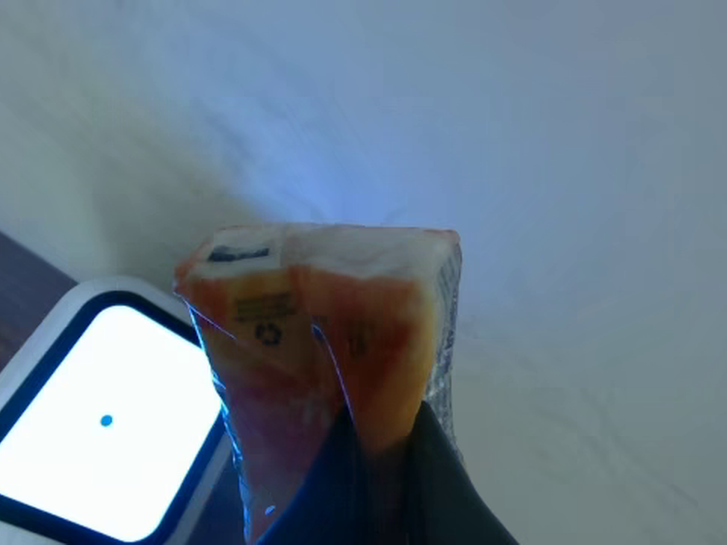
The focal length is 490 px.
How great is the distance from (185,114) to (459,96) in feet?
0.39

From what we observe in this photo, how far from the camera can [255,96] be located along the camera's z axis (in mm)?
205

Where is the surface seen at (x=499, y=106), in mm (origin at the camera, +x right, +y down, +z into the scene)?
(52, -64, 187)

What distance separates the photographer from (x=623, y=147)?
186 mm

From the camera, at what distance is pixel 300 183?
0.22 m

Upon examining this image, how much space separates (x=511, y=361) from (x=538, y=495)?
117 mm

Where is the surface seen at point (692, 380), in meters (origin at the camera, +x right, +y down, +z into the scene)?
(0.166, 0.054, 0.240)

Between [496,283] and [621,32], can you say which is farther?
[496,283]

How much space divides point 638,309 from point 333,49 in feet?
0.58

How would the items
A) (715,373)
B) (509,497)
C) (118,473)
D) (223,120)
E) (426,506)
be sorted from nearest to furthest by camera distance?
(426,506)
(118,473)
(223,120)
(715,373)
(509,497)

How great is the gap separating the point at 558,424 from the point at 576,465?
3.8 centimetres

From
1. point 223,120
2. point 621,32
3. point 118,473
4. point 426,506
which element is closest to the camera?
point 426,506

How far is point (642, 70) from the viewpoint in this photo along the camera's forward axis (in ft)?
0.56

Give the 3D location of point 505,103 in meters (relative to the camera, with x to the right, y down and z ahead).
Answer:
(0.055, -0.065, 0.186)

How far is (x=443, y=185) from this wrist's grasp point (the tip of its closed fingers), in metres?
0.14

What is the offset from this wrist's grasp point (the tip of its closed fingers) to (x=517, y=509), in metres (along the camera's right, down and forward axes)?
(0.099, 0.122, 0.225)

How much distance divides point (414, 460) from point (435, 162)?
151 mm

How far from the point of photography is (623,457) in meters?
0.28

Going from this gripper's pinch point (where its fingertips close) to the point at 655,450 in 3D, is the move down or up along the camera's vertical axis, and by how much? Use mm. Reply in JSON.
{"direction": "down", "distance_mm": 66}

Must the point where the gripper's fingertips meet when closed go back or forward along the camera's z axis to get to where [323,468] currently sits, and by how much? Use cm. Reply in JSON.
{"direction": "back", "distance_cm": 2.4}

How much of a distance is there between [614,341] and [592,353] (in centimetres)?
1.2

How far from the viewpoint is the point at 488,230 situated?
21.7cm

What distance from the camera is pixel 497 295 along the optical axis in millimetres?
235

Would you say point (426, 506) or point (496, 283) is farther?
point (496, 283)

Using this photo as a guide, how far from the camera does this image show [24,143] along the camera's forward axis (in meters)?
0.24

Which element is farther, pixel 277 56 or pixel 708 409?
pixel 708 409

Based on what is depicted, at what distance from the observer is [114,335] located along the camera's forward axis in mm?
206
